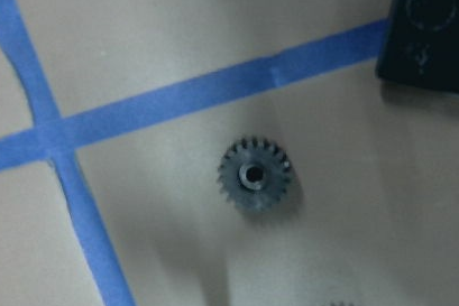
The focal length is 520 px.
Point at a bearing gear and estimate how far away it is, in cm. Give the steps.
Pixel: (256, 168)
Endpoints: (230, 148), (280, 199)
Apparent size = sqrt((280 - 230)^2 + (199 - 148)^2) = 71 px
True size ≈ 2.1 cm
Depth = focal length * true size / apparent size = 520 * 2.1 / 71 = 15.4 cm
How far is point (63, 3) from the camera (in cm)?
15.2
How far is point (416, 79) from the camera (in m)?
0.146
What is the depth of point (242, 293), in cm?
17.1
